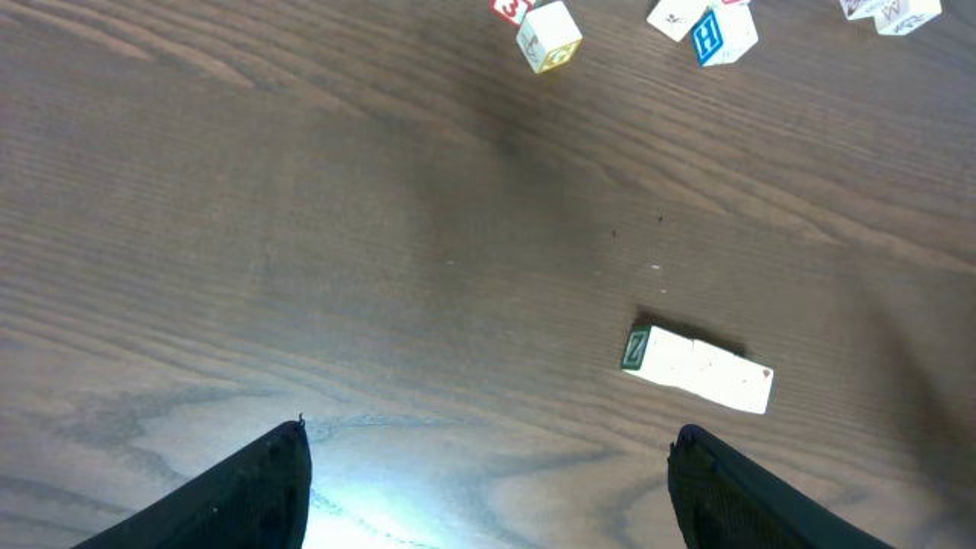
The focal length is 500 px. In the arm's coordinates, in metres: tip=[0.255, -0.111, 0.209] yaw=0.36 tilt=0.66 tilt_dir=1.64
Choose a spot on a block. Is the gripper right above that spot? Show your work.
Block: pixel (723, 32)
Where the gripper would land: (412, 389)
Error right in the image ≈ 0.211 m
Error up in the image ≈ 0.250 m
Image right, in the arm's axes = (cos(yaw), sin(yaw)) = (cos(0.36), sin(0.36)) = (0.936, 0.352)
Image up, in the arm's axes = (-sin(yaw), cos(yaw)) = (-0.352, 0.936)
Move = error right × image right + error up × image up = 0.211 × (0.936, 0.352) + 0.250 × (-0.352, 0.936) = (0.109, 0.308) m
New position = tip + move = (0.255, -0.111) + (0.109, 0.308) = (0.364, 0.197) m
Distance to move = √(0.109² + 0.308²) = 0.327 m
Lined up (within 0.02 m)? 0.327 ≥ 0.02, so no
